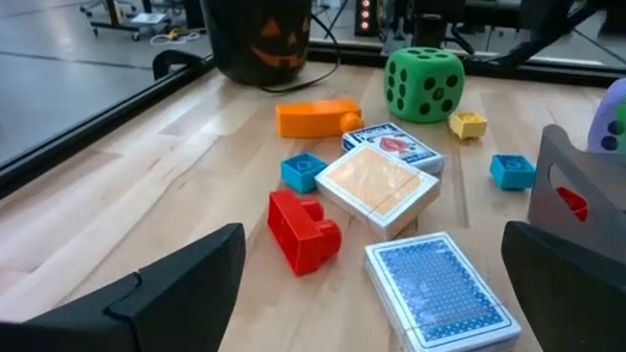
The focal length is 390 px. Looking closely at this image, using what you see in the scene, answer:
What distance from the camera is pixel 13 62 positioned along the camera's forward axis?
3.33m

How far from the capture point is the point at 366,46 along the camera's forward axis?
2.458ft

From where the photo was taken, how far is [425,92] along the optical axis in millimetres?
473

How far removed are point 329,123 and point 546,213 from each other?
0.25 metres

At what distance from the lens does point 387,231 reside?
0.31m

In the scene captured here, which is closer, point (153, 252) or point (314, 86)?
point (153, 252)

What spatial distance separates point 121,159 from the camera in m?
0.43

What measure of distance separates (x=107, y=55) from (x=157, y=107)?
11.490 feet

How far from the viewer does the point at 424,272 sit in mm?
259

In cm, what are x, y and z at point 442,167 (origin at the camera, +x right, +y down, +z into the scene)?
(13.5, -0.9, 39.4)

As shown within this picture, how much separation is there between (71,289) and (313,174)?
0.20 metres

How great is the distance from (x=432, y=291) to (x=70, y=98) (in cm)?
305.9

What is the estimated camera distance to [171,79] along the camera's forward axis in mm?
597

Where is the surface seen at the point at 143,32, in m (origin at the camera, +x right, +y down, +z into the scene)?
(-1.637, -1.386, 3.837)

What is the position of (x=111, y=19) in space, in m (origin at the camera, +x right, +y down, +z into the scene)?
(-1.967, -1.536, 3.908)

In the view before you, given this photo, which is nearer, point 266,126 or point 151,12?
point 266,126

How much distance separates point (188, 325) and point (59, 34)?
4981 millimetres

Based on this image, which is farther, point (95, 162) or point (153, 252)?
point (95, 162)

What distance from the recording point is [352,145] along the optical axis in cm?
41.7

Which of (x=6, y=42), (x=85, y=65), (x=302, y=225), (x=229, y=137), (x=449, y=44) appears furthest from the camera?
(x=6, y=42)

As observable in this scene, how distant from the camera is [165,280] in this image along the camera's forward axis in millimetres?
74

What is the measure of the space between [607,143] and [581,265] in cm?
43.9

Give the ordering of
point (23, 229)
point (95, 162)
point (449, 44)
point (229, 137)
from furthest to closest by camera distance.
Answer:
point (449, 44), point (229, 137), point (95, 162), point (23, 229)
